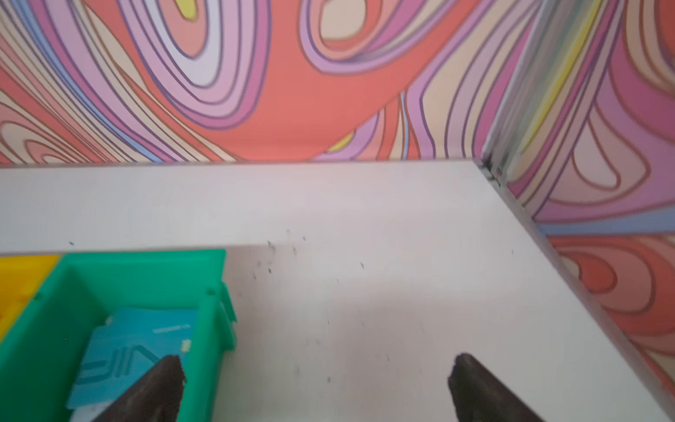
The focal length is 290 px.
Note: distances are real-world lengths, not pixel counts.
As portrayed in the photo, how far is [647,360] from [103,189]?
650 mm

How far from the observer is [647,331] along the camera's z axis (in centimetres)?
31.1

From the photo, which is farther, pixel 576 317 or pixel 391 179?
pixel 391 179

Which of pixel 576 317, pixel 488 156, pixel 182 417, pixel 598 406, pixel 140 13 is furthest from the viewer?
pixel 488 156

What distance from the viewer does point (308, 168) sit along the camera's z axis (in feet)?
1.432

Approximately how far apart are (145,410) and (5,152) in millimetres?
606

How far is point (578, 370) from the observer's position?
257mm

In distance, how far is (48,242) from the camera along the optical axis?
0.311m

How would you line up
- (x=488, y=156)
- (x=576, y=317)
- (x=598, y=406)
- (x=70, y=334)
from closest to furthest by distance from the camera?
(x=70, y=334) → (x=598, y=406) → (x=576, y=317) → (x=488, y=156)

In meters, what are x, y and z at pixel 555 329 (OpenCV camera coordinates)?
(0.197, 0.100, 0.282)

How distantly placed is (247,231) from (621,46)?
0.444 metres

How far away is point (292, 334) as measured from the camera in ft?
0.849

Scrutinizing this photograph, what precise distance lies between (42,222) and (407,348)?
0.434 m

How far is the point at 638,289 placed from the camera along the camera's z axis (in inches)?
12.49

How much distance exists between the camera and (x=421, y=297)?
294 mm

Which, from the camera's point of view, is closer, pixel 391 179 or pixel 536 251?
pixel 536 251

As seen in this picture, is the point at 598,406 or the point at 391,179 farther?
the point at 391,179

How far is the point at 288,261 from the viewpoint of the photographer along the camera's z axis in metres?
0.315

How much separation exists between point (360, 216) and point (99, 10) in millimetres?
399

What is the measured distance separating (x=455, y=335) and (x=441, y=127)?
1.020 ft

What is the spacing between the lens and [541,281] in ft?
1.043

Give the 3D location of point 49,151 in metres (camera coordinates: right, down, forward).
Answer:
(-0.455, -0.088, 0.428)

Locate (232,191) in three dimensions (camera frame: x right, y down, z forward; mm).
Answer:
(-144, -25, 390)
